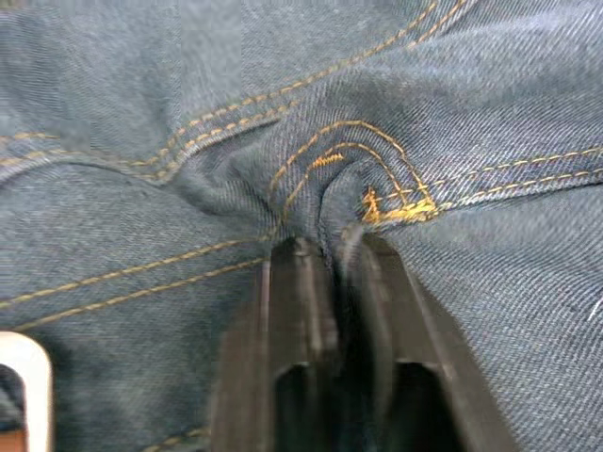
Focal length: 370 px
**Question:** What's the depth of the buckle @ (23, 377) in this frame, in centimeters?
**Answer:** 7.2

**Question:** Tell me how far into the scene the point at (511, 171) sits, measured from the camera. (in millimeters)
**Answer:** 95

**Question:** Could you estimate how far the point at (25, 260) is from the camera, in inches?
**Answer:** 3.4

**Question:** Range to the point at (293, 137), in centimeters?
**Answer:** 9.4

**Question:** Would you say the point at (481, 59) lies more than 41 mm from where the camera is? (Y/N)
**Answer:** Y

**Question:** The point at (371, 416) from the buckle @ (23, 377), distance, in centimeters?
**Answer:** 6.8

